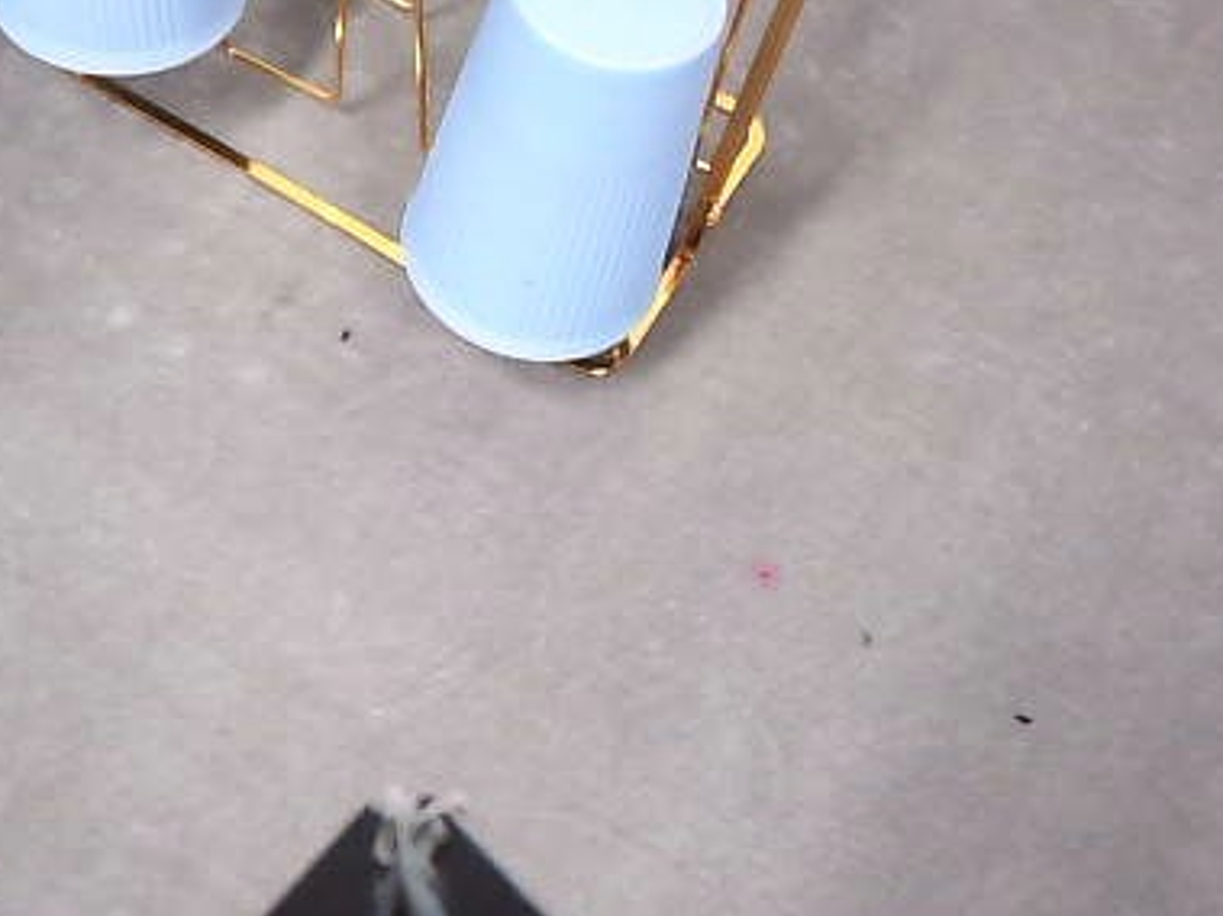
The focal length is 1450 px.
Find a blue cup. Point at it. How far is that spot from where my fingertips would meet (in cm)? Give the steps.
Where the fingertips would meet: at (414, 840), depth: about 13.4 cm
Blue cup: at (559, 169), depth: about 37.6 cm
Ahead = object depth - fingertip depth = 37.6 - 13.4 = 24.2 cm
Right of the fingertips: about 3.7 cm
Down from the fingertips: about -12.7 cm
Distance = sqrt(ahead^2 + right^2 + down^2) = sqrt(24.2^2 + 3.7^2 + (-12.7)^2) = 27.6 cm
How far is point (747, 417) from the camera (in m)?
0.486
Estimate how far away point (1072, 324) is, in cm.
51.0
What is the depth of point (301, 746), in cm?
43.4
